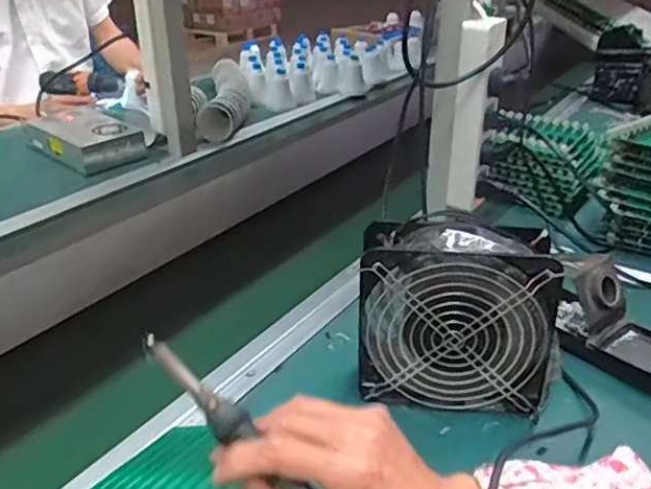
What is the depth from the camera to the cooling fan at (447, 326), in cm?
49.8
